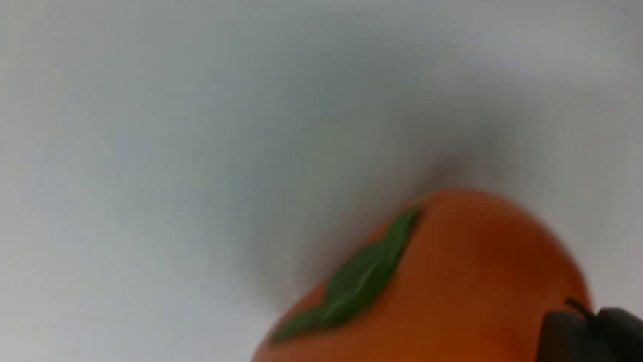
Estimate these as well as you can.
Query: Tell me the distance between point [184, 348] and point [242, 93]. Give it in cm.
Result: 8.0 cm
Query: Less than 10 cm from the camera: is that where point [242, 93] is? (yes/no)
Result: No
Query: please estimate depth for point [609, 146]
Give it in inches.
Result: 8.1 in
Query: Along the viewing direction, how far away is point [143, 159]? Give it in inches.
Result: 7.7 in
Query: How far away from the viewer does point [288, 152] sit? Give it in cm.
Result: 19.7 cm
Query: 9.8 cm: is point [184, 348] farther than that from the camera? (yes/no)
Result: Yes
